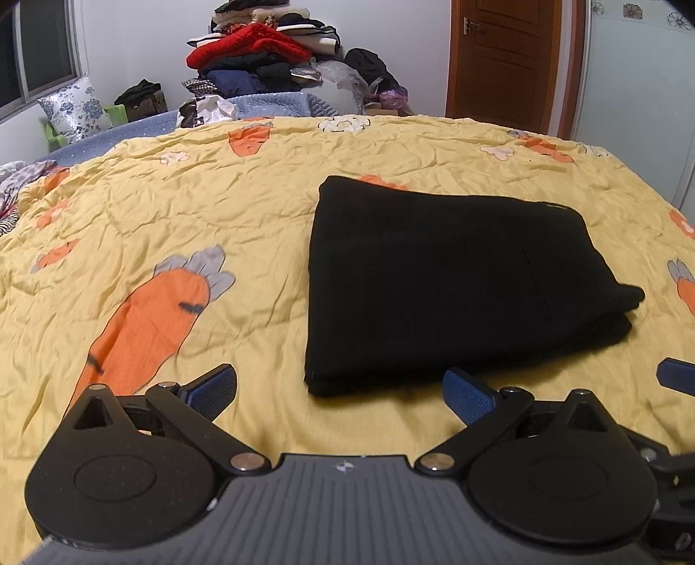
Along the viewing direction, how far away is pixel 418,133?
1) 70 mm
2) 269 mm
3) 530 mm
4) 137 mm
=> 3
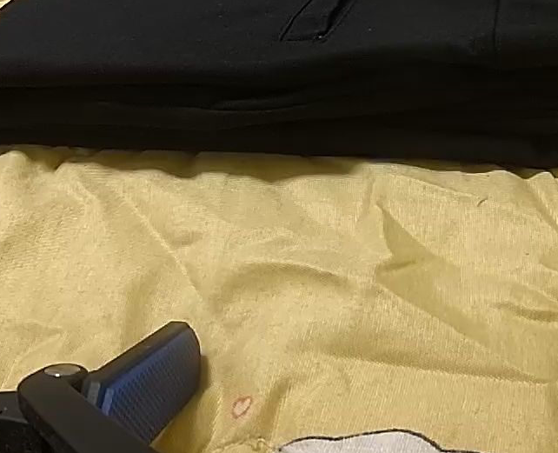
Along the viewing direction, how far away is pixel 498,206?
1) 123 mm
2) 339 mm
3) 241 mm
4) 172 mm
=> 4
